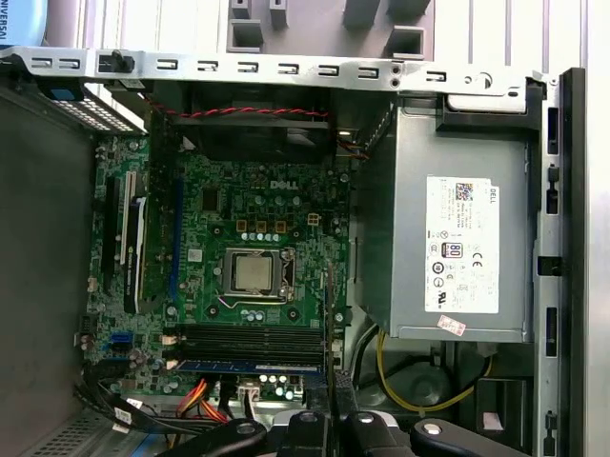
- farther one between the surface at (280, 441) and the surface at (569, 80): surface at (569, 80)
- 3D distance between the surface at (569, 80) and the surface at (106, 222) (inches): 14.6
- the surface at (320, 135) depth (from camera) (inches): 9.5
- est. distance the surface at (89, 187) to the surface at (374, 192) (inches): 10.4
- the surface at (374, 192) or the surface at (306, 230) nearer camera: surface at (374, 192)
